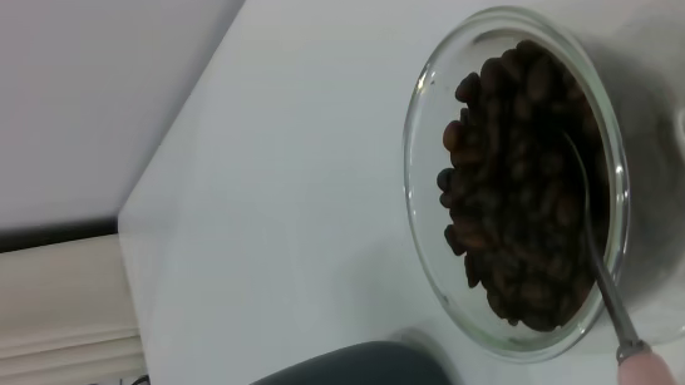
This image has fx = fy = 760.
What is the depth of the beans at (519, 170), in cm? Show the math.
Actual size ~ 7.2 cm
Opposite edges: (503, 53), (543, 331)
Apparent size = sqrt((543 - 503)**2 + (331 - 53)**2) = 281 px
Distance from the camera = focal length * actual size / apparent size = 760 * 7.2 / 281 = 19.5 cm
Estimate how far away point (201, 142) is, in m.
0.609
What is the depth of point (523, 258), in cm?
20.1
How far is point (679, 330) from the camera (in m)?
0.251
